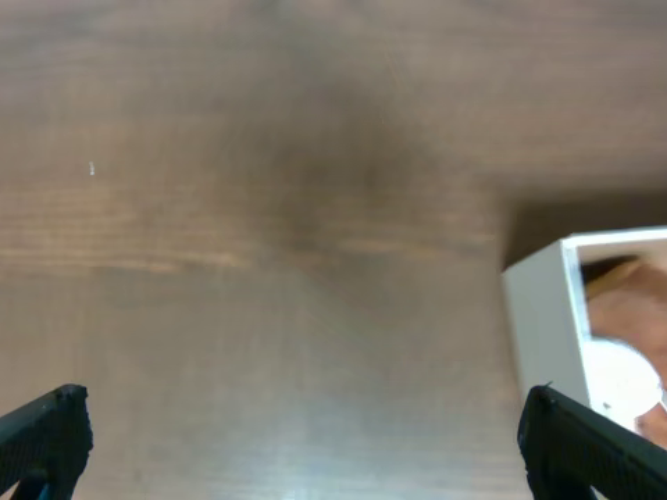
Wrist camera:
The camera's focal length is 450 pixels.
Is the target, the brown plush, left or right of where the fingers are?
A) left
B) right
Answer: B) right
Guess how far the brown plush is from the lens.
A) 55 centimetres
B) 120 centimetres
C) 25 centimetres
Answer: C) 25 centimetres
